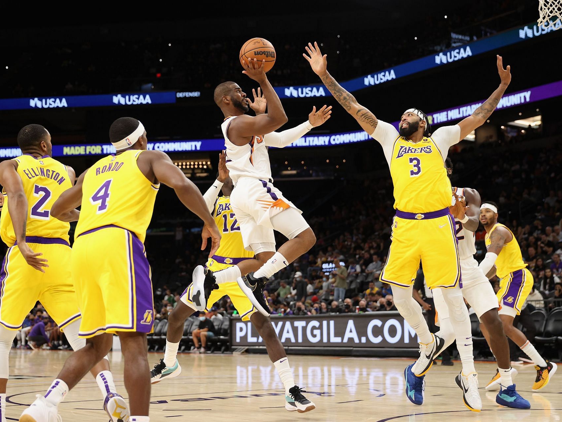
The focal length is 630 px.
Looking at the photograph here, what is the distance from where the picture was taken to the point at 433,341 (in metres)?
5.70

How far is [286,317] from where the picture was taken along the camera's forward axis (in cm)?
1450

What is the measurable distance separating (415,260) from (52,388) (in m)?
3.19

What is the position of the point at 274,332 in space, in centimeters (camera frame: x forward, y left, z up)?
(562, 6, -109)

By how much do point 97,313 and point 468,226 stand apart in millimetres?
4156

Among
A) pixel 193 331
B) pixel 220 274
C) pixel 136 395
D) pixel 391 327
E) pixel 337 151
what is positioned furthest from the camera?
pixel 337 151

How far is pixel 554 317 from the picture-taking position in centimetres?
1116

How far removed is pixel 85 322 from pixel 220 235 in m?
0.96

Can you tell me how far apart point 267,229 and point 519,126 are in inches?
935

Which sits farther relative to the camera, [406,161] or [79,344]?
[406,161]

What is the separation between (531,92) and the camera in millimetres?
20378

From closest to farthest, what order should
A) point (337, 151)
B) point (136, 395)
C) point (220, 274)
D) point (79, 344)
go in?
point (136, 395)
point (79, 344)
point (220, 274)
point (337, 151)

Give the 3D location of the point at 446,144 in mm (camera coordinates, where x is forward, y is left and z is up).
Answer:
(5736, -1506, 610)

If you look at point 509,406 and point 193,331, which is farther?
point 193,331

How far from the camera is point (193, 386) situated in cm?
750

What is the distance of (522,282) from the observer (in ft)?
26.0

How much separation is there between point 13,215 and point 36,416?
5.36 ft

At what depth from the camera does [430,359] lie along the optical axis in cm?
563

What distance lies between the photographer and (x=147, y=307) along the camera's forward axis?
3.53 m

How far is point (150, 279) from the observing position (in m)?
3.51

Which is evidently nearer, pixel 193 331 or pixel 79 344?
pixel 79 344

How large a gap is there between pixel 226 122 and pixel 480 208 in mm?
3152

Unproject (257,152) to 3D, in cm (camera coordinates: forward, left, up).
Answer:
(573, 22, 53)
